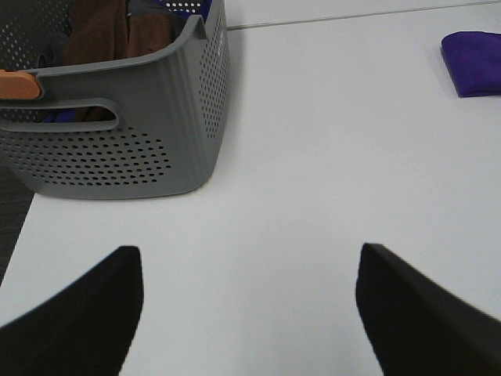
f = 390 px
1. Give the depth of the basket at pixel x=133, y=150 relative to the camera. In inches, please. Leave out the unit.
15.3
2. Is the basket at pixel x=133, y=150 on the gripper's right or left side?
left
